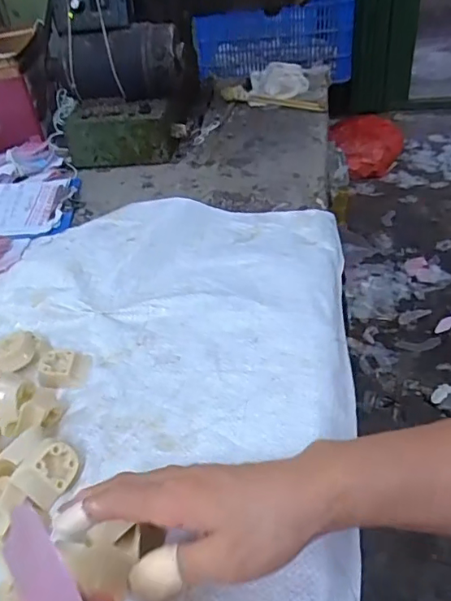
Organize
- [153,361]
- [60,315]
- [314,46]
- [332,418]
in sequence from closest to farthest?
[332,418] → [153,361] → [60,315] → [314,46]

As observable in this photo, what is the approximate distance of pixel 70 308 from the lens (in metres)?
0.508

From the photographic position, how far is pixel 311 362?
0.441 metres

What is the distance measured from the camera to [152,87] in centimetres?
72.7

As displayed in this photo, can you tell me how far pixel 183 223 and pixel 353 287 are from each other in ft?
3.485

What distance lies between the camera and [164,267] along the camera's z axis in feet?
1.839

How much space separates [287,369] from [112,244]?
0.816 feet

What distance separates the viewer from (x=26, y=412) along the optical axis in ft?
1.259

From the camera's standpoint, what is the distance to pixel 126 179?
0.729m

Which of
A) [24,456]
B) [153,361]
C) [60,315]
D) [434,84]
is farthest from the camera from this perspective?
[434,84]

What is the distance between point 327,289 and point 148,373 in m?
0.190

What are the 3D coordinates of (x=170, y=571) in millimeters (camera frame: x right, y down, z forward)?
(-30, 148, 278)

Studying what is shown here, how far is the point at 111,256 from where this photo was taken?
21.97 inches

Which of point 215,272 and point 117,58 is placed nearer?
point 215,272

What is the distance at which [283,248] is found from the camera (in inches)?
22.15

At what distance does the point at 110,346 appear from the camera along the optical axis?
18.72 inches

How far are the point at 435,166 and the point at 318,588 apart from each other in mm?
2044

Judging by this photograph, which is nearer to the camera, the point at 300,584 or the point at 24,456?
the point at 300,584

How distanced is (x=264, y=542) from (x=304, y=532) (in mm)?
22

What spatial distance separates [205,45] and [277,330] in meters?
1.782

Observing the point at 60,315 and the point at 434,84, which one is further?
the point at 434,84

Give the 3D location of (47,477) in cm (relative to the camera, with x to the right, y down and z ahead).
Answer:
(-12.5, 12.4, 35.4)

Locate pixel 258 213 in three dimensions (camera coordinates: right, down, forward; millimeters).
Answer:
(37, -102, 619)
